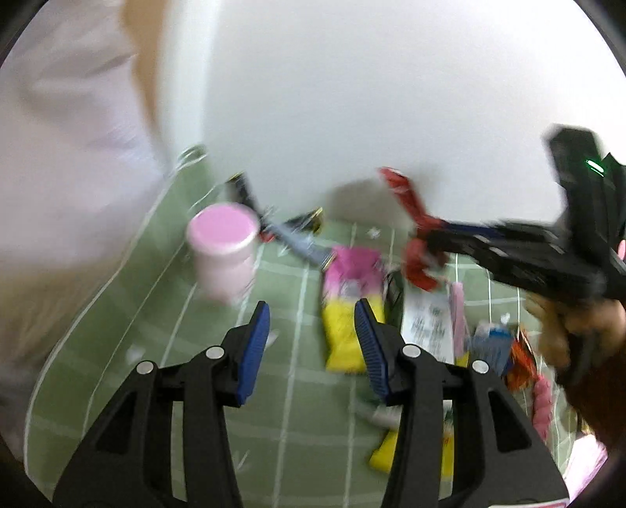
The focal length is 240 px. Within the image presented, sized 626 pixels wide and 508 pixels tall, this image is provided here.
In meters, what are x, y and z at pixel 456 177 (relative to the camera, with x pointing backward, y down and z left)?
(-0.219, -0.079, -0.159)

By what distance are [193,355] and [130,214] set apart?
106mm

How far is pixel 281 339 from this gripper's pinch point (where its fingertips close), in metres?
0.060

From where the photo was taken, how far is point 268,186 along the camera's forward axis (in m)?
0.247

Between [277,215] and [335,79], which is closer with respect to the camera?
[335,79]

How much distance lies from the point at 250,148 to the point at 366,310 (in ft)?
0.627

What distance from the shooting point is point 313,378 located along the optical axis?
158mm

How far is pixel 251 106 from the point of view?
187 millimetres

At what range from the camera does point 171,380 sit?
0.212ft

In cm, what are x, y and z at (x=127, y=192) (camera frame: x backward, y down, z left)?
(-10.4, -3.3, 10.3)

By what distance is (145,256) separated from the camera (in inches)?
4.70

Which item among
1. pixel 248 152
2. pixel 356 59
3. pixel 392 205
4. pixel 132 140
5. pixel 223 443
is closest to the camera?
pixel 223 443

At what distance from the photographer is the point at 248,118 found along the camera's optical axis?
0.196 m

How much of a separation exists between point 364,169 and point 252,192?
0.400 feet

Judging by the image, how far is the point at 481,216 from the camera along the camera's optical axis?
246 mm

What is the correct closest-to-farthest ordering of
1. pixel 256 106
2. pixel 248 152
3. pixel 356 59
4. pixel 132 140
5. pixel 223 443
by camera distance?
pixel 223 443 → pixel 132 140 → pixel 356 59 → pixel 256 106 → pixel 248 152

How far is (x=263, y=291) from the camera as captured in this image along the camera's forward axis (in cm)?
20.0

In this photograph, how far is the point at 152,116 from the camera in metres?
0.134

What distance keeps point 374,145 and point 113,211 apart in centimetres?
21.6

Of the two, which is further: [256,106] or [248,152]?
[248,152]

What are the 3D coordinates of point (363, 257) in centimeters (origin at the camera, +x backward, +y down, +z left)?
(-24.0, 0.7, -5.4)

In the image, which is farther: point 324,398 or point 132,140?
point 324,398

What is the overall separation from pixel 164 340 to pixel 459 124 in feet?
1.050

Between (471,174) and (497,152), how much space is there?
0.044 metres

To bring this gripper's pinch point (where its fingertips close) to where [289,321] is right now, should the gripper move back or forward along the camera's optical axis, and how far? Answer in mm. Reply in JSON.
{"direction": "forward", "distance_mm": 57}

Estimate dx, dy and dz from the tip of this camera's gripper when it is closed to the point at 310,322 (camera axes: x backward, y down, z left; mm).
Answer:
(-60, 24, 0)

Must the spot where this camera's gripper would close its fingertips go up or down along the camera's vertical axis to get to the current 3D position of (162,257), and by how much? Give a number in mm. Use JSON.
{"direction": "up", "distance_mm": 30}
